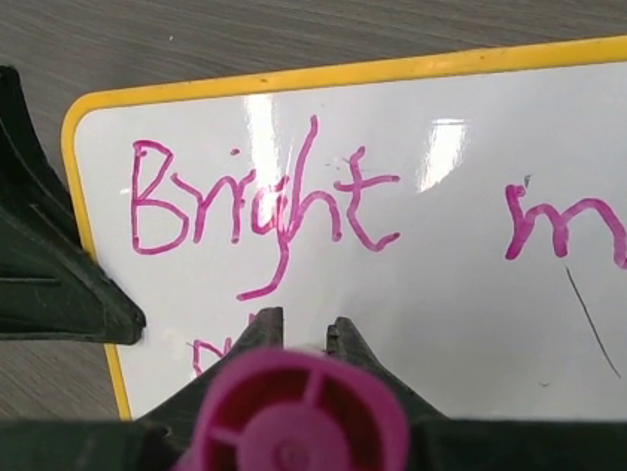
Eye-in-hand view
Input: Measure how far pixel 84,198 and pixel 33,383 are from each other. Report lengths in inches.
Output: I'd say 7.7in.
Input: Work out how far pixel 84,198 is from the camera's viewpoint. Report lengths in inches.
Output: 8.5in from the camera.
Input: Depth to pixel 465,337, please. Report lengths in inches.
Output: That's 6.6in.
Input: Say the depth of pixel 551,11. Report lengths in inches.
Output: Roughly 11.9in from the viewpoint.
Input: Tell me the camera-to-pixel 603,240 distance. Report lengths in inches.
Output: Close to 5.8in.
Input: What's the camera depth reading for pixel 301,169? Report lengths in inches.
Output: Pixel 301,169 sits about 7.0in away.
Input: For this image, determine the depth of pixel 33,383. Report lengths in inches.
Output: Roughly 14.0in.
